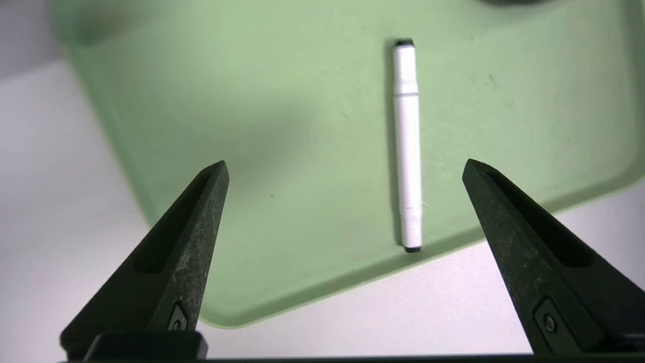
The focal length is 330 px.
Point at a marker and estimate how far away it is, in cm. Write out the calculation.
Pixel: (407, 145)
Opposite edges: (404, 39), (410, 252)
Apparent span = sqrt((410 - 404)^2 + (252 - 39)^2) = 213 px
Physical span: about 15.0 cm
Distance from the camera = focal length * physical span / apparent span = 330 * 15.0 / 213 = 23.2 cm
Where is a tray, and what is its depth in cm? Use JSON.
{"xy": [202, 126], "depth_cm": 23.1}
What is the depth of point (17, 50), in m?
0.219
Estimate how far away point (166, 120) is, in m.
0.230
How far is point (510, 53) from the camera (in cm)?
23.1
